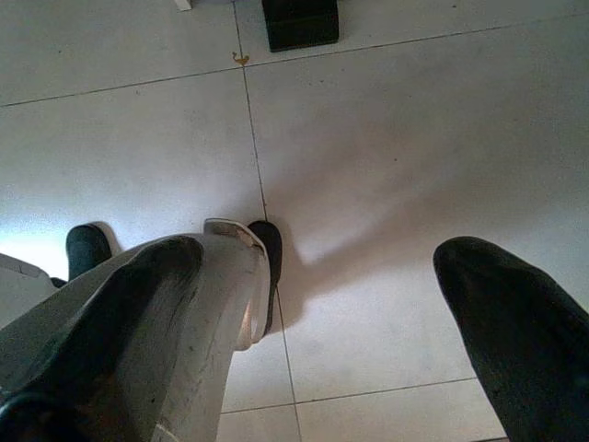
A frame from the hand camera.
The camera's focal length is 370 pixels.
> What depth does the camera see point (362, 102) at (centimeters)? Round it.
About 58 cm.
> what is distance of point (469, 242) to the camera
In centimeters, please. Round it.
About 9 cm.
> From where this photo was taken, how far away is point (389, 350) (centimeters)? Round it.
About 63 cm.
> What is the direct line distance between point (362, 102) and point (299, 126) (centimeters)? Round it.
About 11 cm.
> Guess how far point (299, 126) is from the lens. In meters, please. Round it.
About 0.59 m.
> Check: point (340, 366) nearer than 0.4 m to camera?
Nope.
